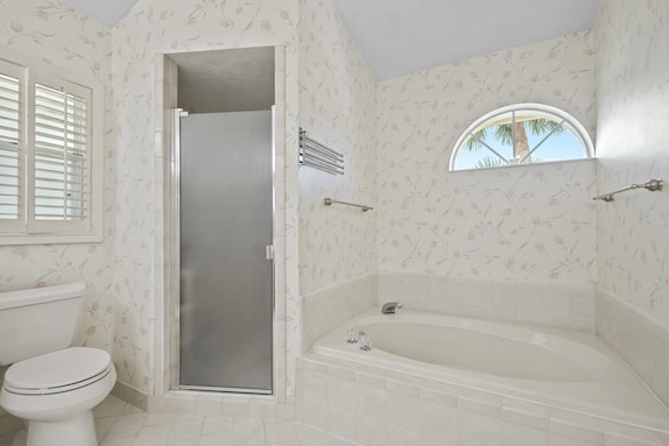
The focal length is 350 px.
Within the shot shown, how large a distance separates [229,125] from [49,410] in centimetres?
159

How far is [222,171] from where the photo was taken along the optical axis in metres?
2.11

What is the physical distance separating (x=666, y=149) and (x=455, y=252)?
1466 millimetres

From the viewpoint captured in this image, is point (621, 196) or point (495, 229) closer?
point (621, 196)

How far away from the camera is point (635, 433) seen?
1198 millimetres

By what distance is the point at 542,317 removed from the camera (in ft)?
7.90

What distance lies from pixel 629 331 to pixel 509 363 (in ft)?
2.26

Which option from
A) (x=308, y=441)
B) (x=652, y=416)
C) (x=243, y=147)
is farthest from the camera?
(x=243, y=147)

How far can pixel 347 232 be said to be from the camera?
249 cm

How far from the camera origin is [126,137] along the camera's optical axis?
217 cm

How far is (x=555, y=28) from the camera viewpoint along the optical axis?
233 cm

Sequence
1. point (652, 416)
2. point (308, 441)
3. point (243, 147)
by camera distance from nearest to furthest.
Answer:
point (652, 416), point (308, 441), point (243, 147)

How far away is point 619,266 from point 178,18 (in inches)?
110

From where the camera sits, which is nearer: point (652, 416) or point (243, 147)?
point (652, 416)

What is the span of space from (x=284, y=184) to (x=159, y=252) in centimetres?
85

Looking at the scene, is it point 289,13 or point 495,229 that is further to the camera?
point 495,229

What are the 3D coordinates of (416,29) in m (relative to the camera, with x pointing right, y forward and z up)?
(0.55, 2.39, 1.30)

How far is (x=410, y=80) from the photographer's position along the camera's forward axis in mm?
2867

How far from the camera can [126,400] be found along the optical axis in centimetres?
212

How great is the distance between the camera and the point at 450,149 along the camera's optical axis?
9.00ft

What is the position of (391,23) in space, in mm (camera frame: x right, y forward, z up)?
(373, 2360, 1321)

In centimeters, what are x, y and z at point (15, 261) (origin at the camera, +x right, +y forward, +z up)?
(-165, 180, -20)

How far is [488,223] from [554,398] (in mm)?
1421
